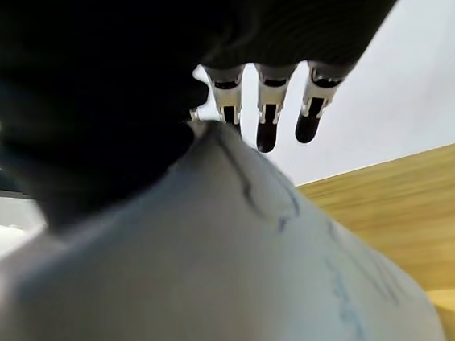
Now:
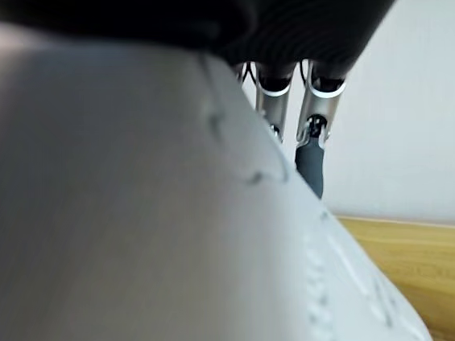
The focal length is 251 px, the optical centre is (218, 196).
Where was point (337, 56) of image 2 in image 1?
on the gripper
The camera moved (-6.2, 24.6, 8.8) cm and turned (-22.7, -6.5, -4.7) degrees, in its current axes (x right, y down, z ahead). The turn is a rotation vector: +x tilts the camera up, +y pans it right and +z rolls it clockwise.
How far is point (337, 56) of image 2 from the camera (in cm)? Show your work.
Same point in image 1: it moves with the camera, so can't triangulate
Estimated depth ≈ 6.7 cm
